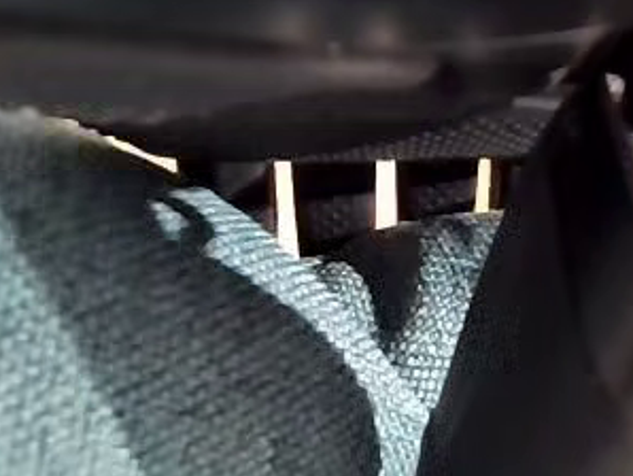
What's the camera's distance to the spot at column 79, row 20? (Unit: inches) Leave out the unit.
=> 2.8
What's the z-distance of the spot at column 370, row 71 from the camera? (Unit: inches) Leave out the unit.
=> 2.9
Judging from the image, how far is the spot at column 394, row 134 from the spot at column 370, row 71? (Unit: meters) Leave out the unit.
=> 0.021
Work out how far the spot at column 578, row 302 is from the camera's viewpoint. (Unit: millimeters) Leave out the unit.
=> 72
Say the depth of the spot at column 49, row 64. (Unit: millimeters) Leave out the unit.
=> 81
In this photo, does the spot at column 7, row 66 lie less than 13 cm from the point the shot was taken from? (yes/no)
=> yes
